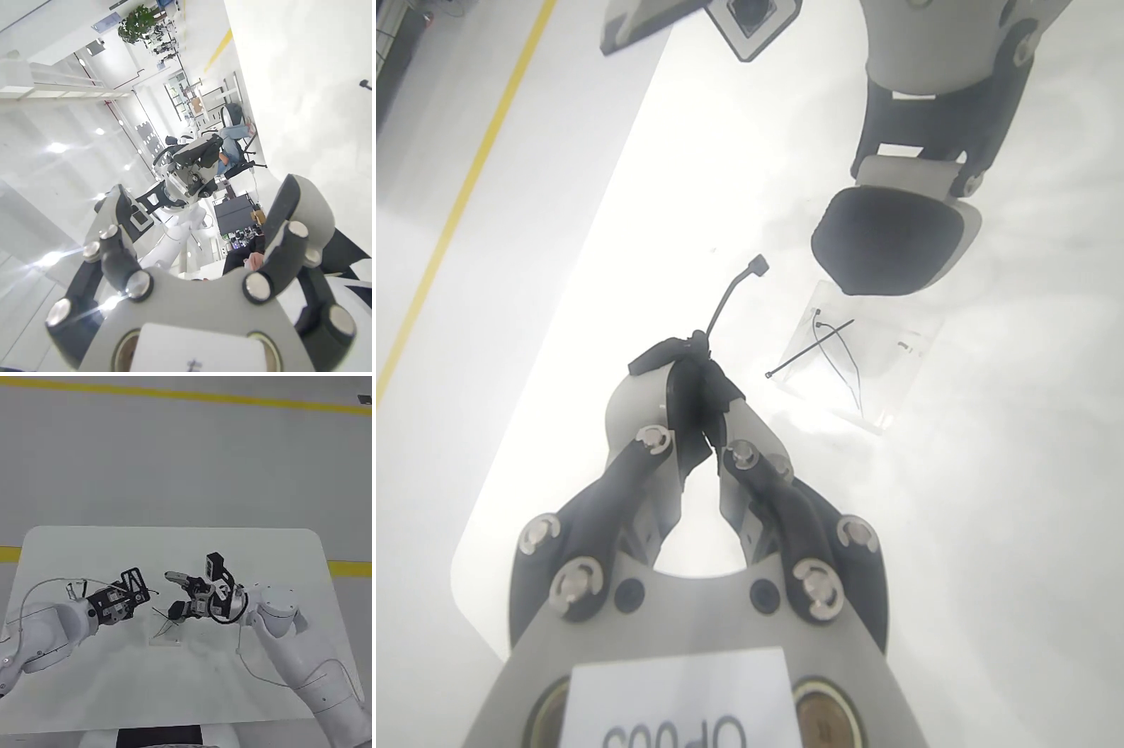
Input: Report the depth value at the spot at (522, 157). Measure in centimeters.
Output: about 143.4 centimeters
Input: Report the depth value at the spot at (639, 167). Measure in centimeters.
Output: about 38.8 centimeters
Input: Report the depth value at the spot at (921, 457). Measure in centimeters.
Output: about 27.2 centimeters
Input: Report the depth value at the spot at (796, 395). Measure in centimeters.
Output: about 30.0 centimeters
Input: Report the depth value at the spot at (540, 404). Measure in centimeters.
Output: about 37.4 centimeters
